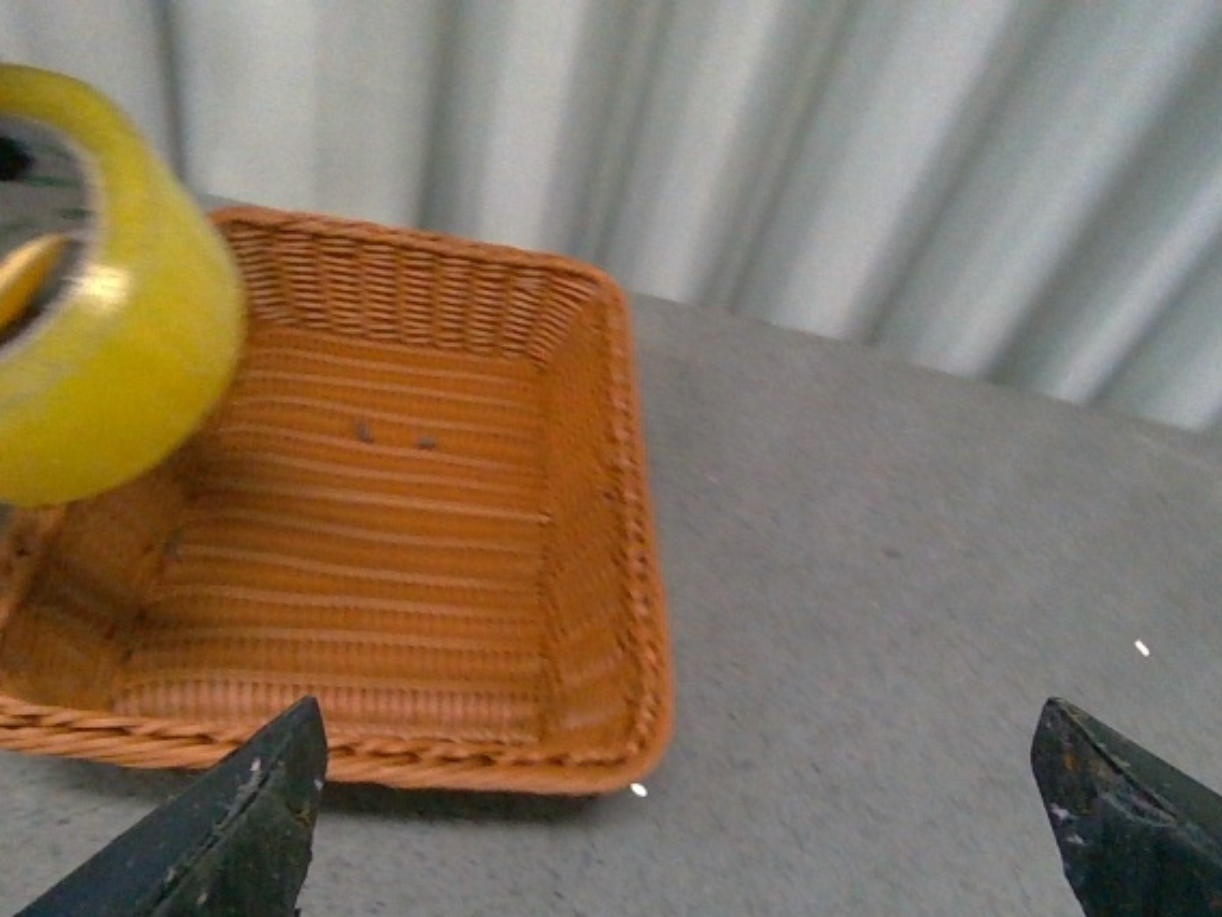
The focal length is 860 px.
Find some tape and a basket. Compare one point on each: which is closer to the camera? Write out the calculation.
Tape: pixel (48, 418), depth ≈ 21.1 cm
Basket: pixel (403, 528), depth ≈ 41.3 cm
Comparison: 21.1 < 41.3
Closer: tape
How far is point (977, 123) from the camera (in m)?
0.591
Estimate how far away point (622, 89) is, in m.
0.585
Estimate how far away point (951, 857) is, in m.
0.372
